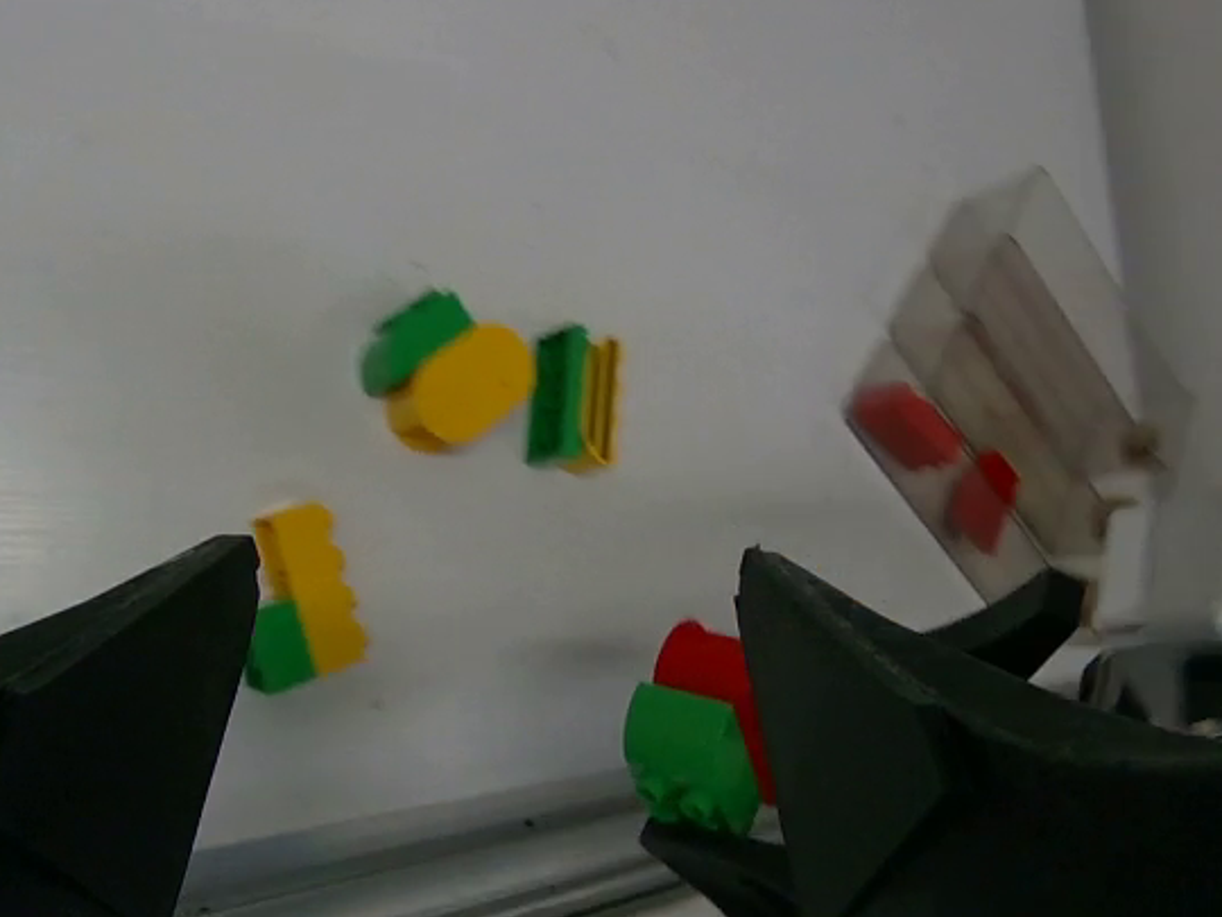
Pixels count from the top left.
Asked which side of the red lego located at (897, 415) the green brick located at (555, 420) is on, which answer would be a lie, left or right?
right
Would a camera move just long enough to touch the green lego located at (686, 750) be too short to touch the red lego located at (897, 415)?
yes
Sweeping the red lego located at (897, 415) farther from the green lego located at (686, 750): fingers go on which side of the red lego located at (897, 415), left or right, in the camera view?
left
